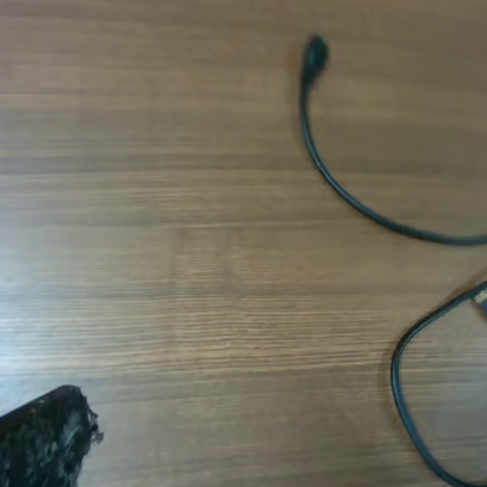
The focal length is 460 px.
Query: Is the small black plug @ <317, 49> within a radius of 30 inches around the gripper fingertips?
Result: Yes
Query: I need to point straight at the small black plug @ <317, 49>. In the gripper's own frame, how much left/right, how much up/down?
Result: Right 0.2 inches, up 2.3 inches
